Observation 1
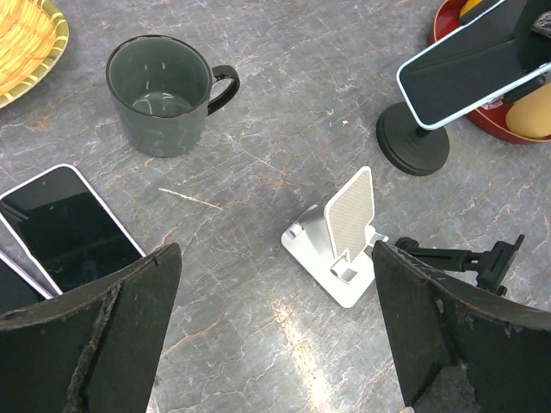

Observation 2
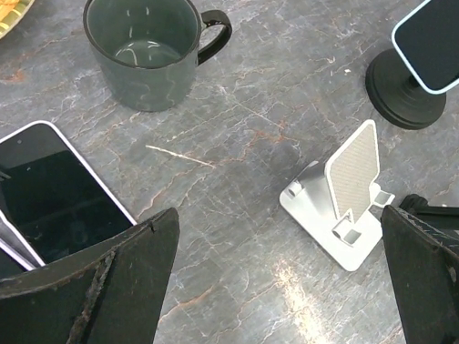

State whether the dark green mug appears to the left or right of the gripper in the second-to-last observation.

left

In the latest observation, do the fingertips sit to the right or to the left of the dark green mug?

right

